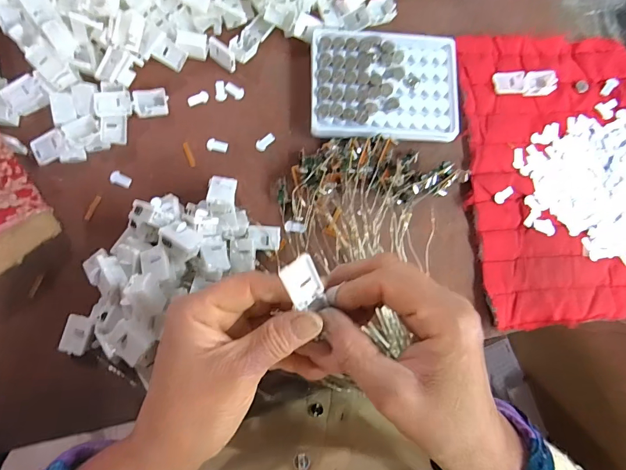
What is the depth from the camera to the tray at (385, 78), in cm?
34.8
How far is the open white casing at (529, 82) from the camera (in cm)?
36.5
